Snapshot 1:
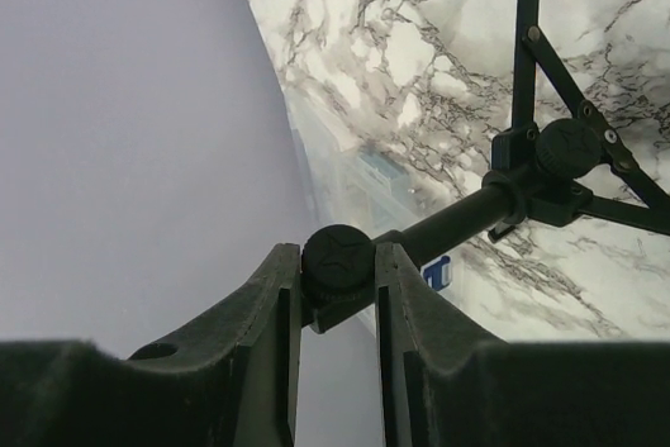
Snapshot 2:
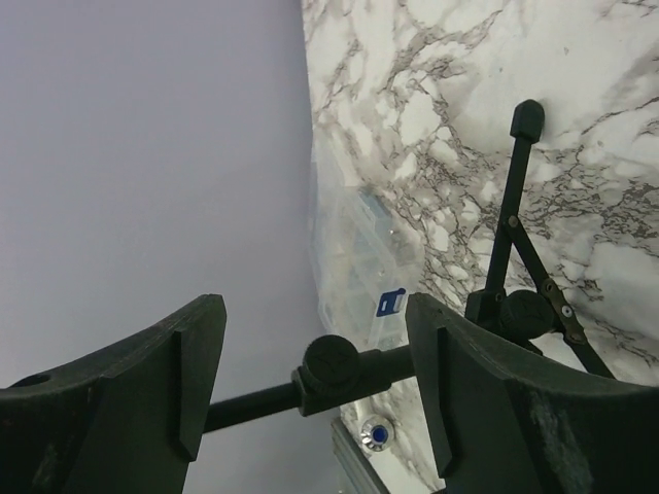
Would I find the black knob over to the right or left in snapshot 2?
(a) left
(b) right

(b)

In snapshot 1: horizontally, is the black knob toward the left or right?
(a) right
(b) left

(a)

